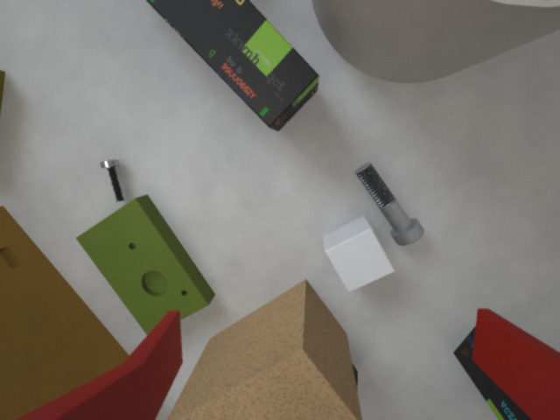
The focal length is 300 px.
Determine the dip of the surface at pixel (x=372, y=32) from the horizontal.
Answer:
Around 88°
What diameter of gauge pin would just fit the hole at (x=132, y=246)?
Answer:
Around 5 millimetres
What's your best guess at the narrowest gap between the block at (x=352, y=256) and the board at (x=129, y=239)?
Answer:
Around 91 millimetres
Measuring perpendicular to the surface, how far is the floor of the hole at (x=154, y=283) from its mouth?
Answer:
Around 5 millimetres
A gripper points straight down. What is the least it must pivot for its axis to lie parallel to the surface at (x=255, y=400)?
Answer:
Around 90°
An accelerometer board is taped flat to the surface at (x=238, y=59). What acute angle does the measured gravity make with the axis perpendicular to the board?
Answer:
Around 0°
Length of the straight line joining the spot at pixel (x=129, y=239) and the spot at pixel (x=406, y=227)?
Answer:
Around 181 millimetres
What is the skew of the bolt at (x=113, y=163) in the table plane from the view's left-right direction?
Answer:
Around 80°
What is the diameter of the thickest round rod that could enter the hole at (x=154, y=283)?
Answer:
Around 20 millimetres
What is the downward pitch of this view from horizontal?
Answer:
Around 76°
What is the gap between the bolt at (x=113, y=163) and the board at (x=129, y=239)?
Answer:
Around 4 millimetres
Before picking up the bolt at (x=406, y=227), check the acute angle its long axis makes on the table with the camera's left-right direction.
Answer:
Around 53°
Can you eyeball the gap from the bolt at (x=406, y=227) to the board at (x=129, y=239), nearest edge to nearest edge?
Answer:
Around 129 millimetres
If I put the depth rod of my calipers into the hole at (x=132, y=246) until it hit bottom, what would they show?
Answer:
Around 4 millimetres
